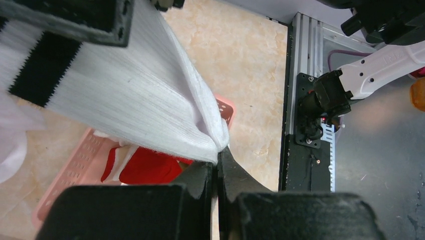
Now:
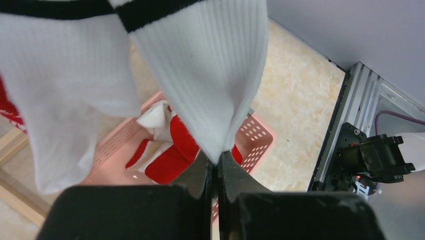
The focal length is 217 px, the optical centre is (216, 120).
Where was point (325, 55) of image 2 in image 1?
[265, 14]
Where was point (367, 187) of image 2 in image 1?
[332, 126]
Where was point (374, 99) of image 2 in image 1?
[319, 44]
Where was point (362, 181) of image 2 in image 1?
[327, 121]
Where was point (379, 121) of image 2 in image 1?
[331, 62]
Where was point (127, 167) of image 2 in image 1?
[102, 180]
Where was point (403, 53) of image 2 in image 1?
out of view
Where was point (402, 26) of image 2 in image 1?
out of view
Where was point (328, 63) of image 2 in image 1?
[269, 22]
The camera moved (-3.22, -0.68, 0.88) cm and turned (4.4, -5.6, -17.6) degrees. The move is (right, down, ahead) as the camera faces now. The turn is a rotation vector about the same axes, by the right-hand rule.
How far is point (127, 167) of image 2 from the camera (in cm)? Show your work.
Same point in image 1: (102, 180)
Lens distortion: small
Without the rotation = (102, 180) rotated by (-4.4, 5.6, 17.6) degrees = (111, 161)
Disparity in x = 111 − 127 = -16 px
Pixels from centre = 111 − 216 = -105 px
Depth = (focal length × move right − pixels from centre × move ahead) / disparity = (217 × (-3.22) − (-105) × 0.88) / (-16) = (-698.74 − (-92.4)) / (-16) = -606.34 / (-16) = 37.9 cm
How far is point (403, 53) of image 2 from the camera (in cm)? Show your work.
Same point in image 1: out of view, so can't triangulate
Depth ≈ 55.5 cm
